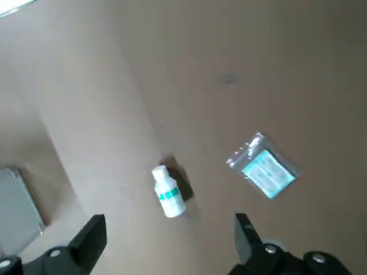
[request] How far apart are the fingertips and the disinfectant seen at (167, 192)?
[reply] ~282 mm
